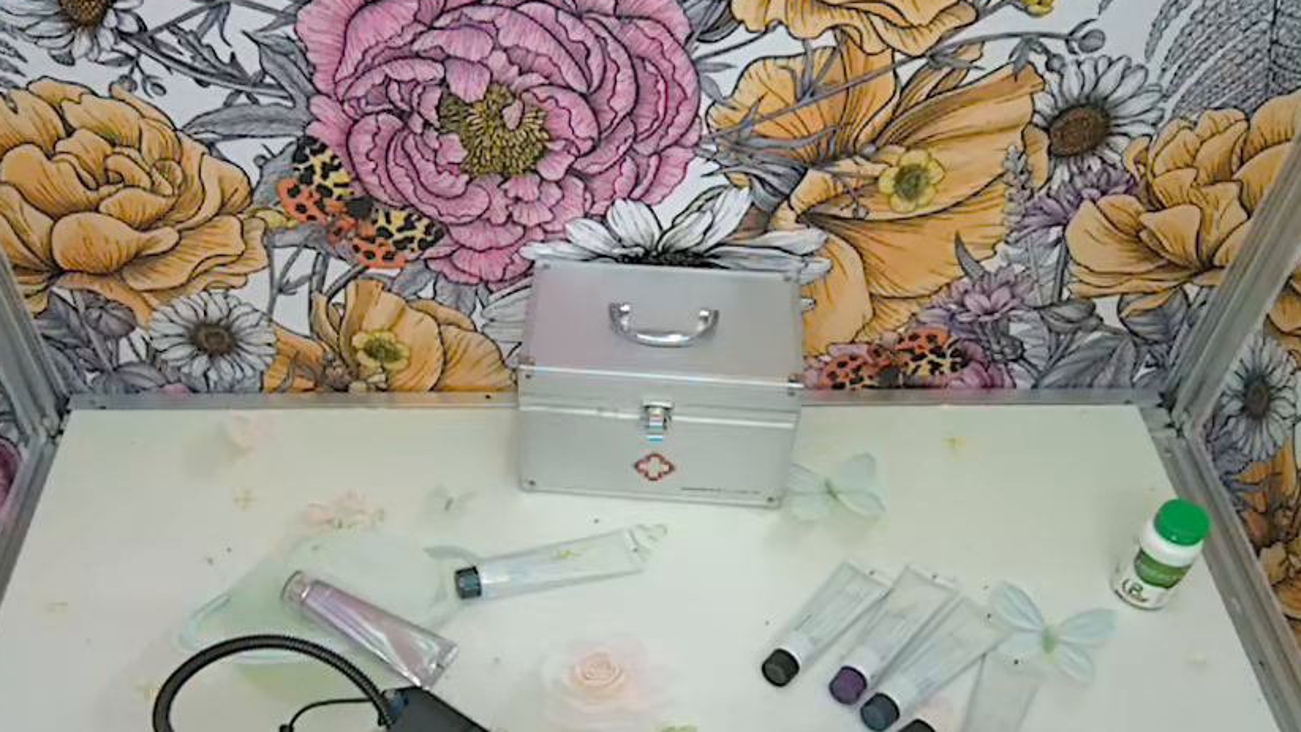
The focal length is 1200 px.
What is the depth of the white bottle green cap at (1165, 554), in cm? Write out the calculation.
Physical span ~ 10.8 cm
Edges: (1133, 606), (1197, 503)
Span in pixels = sqrt((1197 - 1133)**2 + (606 - 503)**2) = 121 px
Depth = focal length * physical span / span in pixels = 1200 * 10.8 / 121 = 107.1 cm
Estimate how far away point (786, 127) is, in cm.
103.6
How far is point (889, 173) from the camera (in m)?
1.07
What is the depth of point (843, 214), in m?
1.10
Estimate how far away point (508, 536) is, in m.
1.12
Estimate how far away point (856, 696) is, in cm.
99.9
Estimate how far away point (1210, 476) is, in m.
1.24
